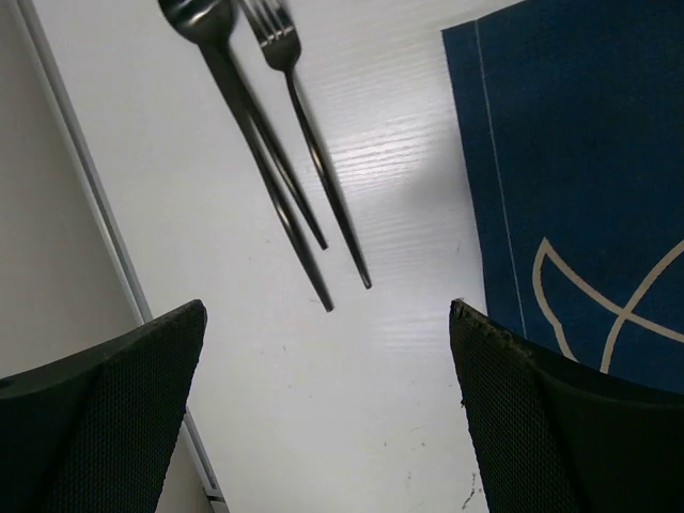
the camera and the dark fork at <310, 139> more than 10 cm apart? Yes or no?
yes
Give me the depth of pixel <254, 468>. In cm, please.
Maybe 41.8 cm.
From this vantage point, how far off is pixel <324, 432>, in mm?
About 366 mm.
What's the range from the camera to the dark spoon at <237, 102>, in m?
Close to 0.289 m.
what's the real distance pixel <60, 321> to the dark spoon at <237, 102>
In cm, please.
Best guess: 26.6 cm.
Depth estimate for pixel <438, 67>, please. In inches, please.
Around 9.5 in.
